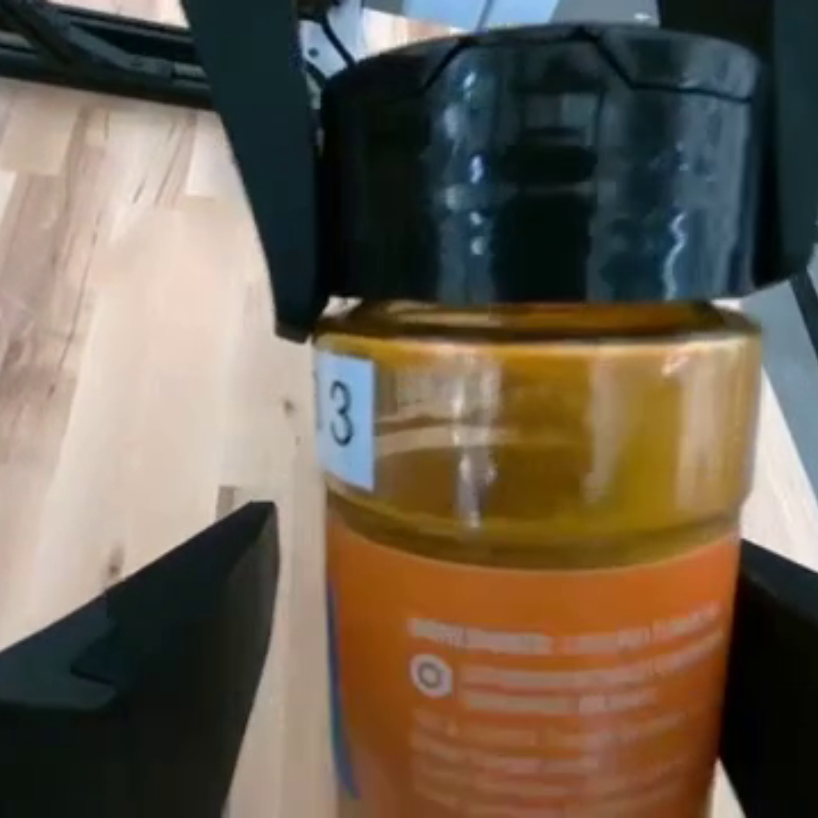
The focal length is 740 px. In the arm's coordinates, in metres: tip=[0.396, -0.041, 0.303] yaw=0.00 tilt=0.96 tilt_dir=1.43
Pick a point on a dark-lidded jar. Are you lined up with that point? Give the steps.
Dark-lidded jar: pixel (532, 457)
Spot straight below the gripper: (472, 539)
Error right in the image ≈ -0.009 m (measured in the arm's xy plane; from this camera angle, the point appears right of the landing spot)
Error up in the image ≈ -0.013 m (measured in the arm's xy plane; from this camera angle, the point appears above the landing spot)
Image right, in the arm's axes = (cos(yaw), sin(yaw)) = (cos(0.00), sin(0.00)) = (1.000, 0.000)
Image up, in the arm's axes = (-sin(yaw), cos(yaw)) = (0.000, 1.000)
Move = error right × image right + error up × image up = -0.009 × (1.000, 0.000) + (-0.013) × (0.000, 1.000) = (-0.009, -0.013) m
Target = tip + move = (0.396, -0.041) + (-0.009, -0.013) = (0.387, -0.054) m
Length of the move = √((-0.009)² + (-0.013)²) = 0.016 m
Lined up (within 0.02 m)? 0.016 < 0.02, so yes
